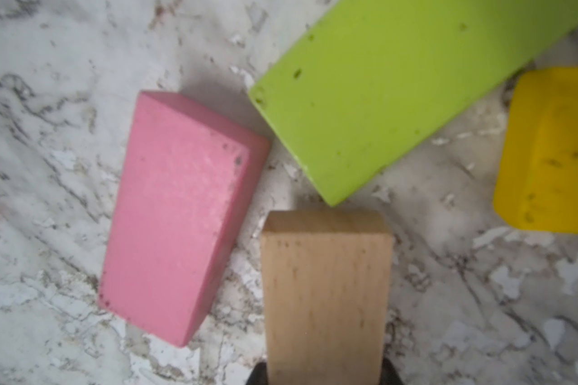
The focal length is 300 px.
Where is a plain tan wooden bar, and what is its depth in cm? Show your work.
Location: (311, 349)
Opposite edges: (267, 345), (382, 345)
Span in the image = 382 - 267 = 115 px
Physical span ≈ 2.8 cm
Distance from the camera = focal length · physical span / span in the image = 300 · 2.8 / 115 = 7.3 cm
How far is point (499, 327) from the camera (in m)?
0.087
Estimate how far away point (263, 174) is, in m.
0.084
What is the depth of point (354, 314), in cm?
7.1
